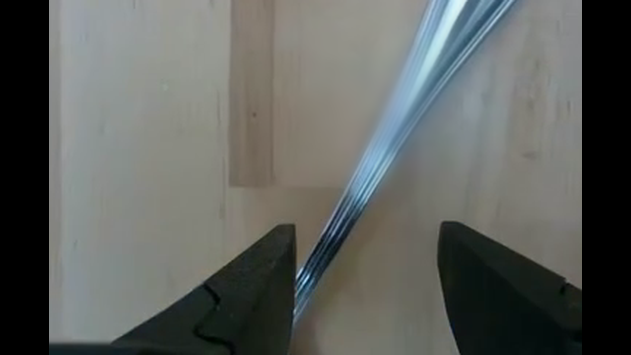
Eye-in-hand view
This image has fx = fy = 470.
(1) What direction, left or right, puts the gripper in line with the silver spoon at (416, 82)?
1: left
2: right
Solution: 2: right
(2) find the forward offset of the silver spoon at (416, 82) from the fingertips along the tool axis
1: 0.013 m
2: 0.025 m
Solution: 2: 0.025 m
